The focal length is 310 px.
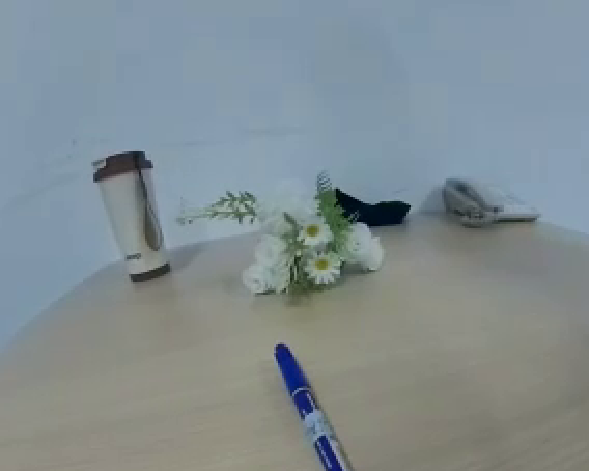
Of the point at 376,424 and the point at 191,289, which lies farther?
the point at 191,289

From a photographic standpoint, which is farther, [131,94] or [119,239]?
[131,94]

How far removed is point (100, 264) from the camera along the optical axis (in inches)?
29.00

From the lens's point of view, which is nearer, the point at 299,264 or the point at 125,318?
the point at 299,264

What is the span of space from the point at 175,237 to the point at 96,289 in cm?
25.5

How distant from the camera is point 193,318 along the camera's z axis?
0.308 meters

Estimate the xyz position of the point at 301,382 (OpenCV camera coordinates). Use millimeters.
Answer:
(1, 78, 158)

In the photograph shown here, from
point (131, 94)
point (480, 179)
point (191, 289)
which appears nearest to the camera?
point (191, 289)

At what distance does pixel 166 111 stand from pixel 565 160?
3.586ft

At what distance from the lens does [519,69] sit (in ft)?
2.443

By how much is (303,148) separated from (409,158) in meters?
0.256

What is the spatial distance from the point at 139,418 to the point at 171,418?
2.4 cm

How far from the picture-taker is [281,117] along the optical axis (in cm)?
73.5

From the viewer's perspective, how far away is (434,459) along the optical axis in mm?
98

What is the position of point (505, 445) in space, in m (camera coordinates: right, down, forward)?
(0.091, 0.087, 0.094)

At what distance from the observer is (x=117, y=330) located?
31.7cm

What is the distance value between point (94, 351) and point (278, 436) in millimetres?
236

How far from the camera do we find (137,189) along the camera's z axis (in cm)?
47.2

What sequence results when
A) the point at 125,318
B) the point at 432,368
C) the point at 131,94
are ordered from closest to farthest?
the point at 432,368
the point at 125,318
the point at 131,94

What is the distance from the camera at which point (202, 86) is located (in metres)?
0.714

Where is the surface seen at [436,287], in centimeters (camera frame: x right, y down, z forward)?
(13.9, 4.6, 28.8)

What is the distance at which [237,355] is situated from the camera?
221mm

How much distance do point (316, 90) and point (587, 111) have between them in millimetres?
864
